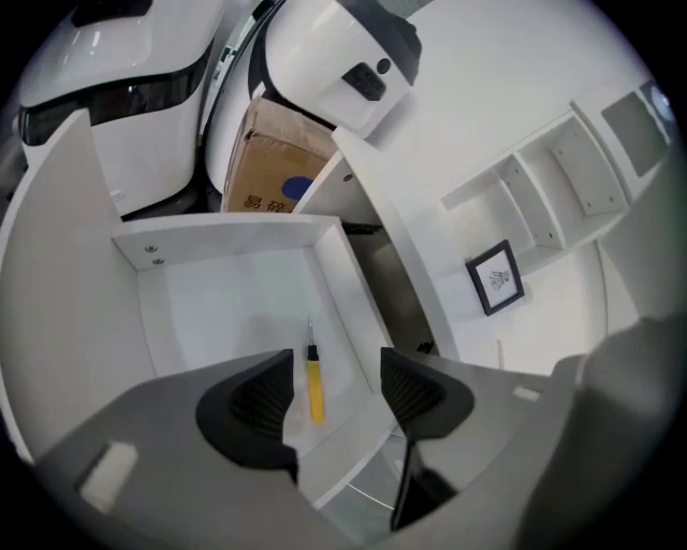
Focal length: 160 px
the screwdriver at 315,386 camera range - 19.9 centimetres
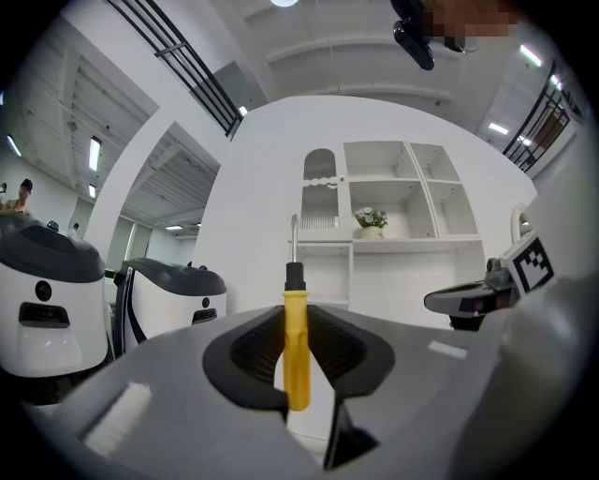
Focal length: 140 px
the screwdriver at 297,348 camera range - 9.6 centimetres
